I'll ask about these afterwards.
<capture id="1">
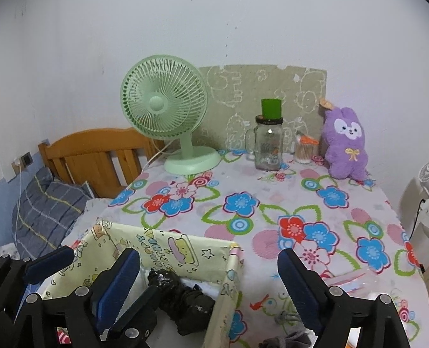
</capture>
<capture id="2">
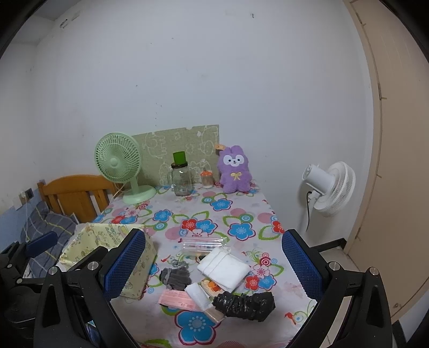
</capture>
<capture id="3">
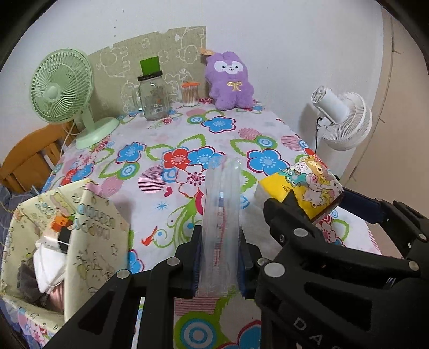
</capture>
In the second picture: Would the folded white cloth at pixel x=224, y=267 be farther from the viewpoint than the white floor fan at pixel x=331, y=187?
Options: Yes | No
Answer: No
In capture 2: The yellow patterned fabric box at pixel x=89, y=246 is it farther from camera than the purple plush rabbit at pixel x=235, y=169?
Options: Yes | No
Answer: No
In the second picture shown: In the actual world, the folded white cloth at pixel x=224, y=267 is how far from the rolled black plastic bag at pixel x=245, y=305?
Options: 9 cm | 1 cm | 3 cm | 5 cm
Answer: 9 cm
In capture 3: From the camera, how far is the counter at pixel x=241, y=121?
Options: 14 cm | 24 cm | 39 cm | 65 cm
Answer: 39 cm
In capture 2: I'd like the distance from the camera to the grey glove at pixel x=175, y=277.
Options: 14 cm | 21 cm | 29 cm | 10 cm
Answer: 29 cm
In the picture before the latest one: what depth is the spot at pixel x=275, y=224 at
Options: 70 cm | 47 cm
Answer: 47 cm
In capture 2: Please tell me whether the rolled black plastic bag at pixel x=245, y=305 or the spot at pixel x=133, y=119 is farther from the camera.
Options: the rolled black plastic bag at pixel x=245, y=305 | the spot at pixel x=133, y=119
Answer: the spot at pixel x=133, y=119
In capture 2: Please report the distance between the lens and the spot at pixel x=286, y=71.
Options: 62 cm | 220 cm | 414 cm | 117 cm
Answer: 62 cm
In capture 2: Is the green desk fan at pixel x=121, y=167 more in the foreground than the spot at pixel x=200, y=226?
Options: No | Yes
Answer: No
